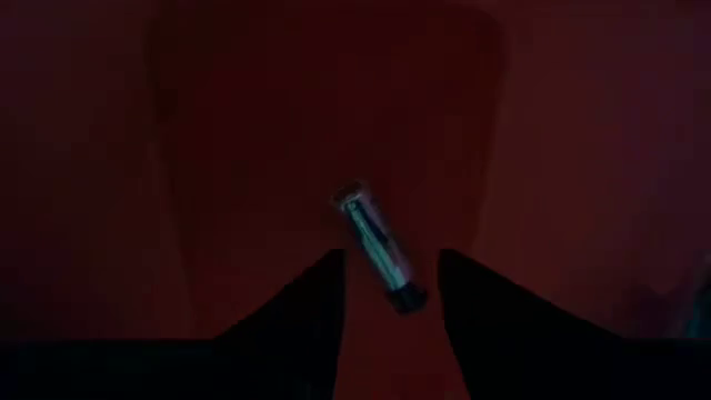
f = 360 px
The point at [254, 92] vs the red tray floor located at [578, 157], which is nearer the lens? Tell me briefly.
The point at [254, 92], I think.
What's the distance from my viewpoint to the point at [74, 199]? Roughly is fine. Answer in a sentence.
I'd estimate 0.11 meters.
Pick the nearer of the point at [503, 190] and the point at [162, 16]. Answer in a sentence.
The closer one is the point at [162, 16].
